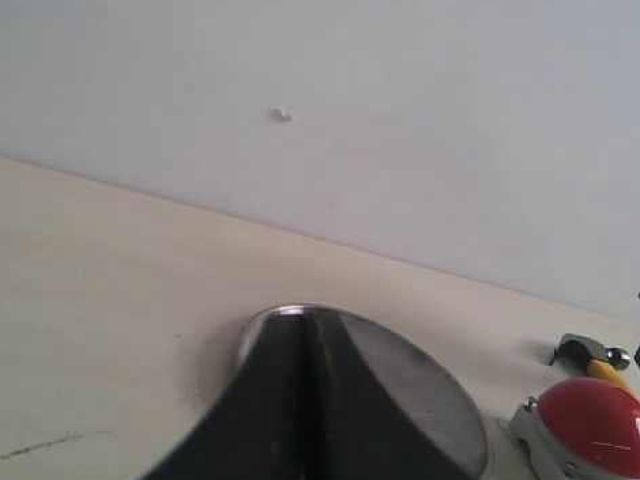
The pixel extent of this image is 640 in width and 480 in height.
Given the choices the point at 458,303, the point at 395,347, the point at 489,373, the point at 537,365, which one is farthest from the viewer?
the point at 458,303

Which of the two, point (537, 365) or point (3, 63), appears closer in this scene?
point (3, 63)

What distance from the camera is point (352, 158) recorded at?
0.71 m

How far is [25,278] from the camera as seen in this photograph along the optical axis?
49.4 centimetres

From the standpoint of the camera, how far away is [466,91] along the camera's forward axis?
0.70 m

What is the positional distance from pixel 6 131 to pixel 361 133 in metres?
0.35

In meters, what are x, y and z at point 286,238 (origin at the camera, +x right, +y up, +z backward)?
(-0.036, 0.002, -0.727)

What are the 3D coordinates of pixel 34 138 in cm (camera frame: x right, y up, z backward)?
(-27.6, 9.9, -63.8)

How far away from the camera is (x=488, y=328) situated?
0.72m

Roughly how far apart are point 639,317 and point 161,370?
2.252 ft

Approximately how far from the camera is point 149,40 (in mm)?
611

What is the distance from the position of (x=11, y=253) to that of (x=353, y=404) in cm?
49.1

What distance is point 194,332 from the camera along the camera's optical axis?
515 mm

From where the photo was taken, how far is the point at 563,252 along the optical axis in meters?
0.83

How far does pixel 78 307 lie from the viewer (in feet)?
1.60

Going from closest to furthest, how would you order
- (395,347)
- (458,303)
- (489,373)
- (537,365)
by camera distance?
(395,347)
(489,373)
(537,365)
(458,303)

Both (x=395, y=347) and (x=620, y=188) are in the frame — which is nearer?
(x=395, y=347)

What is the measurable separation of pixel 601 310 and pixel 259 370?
0.88m

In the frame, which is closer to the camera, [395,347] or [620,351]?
[395,347]

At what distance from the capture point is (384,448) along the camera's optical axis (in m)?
0.08

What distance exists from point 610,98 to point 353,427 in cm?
74.6

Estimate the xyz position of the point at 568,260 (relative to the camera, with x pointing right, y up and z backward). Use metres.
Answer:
(0.304, -0.024, -0.841)

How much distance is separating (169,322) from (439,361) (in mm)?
252
